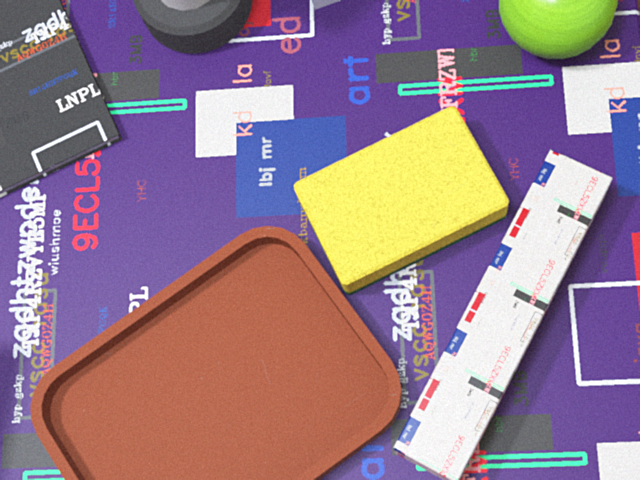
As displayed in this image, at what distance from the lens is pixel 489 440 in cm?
66.4

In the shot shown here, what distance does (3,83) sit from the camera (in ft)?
2.473

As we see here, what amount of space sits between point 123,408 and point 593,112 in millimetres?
350

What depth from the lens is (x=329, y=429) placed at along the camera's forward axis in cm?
67.3

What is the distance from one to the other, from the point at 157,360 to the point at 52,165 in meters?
0.149

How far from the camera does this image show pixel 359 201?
68.1 cm

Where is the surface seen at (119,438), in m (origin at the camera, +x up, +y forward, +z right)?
(-0.122, 0.685, -0.123)

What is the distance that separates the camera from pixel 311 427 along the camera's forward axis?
674 mm

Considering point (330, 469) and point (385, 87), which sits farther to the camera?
point (385, 87)

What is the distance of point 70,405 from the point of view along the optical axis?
69.4cm

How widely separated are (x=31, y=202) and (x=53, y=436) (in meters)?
0.159

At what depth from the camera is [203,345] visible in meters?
0.696

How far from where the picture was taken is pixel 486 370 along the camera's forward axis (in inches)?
25.15

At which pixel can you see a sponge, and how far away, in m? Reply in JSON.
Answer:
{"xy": [402, 200], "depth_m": 0.678}

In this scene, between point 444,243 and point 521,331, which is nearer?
point 521,331

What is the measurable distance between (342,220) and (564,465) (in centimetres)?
19.5

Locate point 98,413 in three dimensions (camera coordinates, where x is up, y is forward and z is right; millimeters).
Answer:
(-107, 691, -137)

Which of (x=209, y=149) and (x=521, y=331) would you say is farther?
(x=209, y=149)
